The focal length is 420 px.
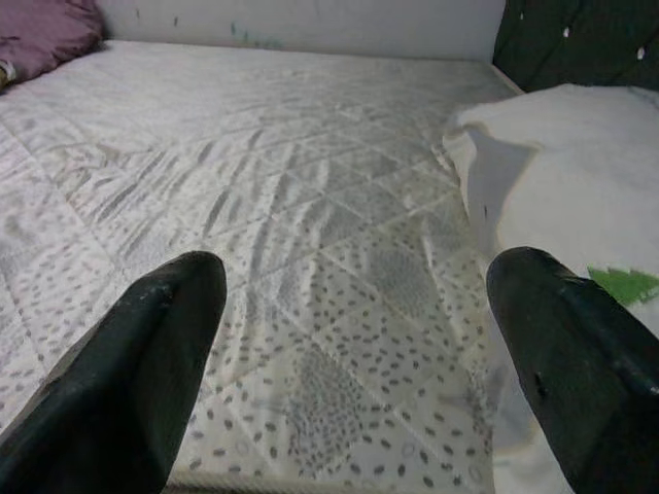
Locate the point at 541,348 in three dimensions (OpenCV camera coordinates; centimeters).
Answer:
(3.9, 1.9, 7.8)

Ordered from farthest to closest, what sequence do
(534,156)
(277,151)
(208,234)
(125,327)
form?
(277,151)
(208,234)
(534,156)
(125,327)

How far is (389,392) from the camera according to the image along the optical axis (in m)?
0.354

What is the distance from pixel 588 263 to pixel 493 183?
18.6 cm

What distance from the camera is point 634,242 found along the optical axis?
0.998 ft

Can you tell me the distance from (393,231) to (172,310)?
0.494 metres

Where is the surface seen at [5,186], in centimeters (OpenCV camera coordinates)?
(-46.3, -8.6, 59.0)

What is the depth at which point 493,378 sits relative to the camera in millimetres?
376

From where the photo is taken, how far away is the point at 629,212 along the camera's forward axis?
0.325 meters

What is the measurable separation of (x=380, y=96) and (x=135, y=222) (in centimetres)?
68.9

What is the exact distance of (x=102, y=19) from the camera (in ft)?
4.267

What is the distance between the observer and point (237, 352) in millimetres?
375

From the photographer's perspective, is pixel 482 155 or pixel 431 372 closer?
pixel 431 372

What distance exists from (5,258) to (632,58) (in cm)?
95.0

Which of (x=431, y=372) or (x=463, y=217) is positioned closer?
(x=431, y=372)

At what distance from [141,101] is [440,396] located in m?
0.855

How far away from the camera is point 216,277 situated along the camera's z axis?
100 mm

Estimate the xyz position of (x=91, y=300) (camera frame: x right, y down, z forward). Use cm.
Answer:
(-24.2, 5.3, 41.7)

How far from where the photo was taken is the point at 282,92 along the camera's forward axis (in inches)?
38.92

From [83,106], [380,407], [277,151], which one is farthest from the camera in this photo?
[83,106]

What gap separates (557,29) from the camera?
3.026 feet

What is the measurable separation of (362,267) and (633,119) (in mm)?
322

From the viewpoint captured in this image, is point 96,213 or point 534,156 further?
point 96,213
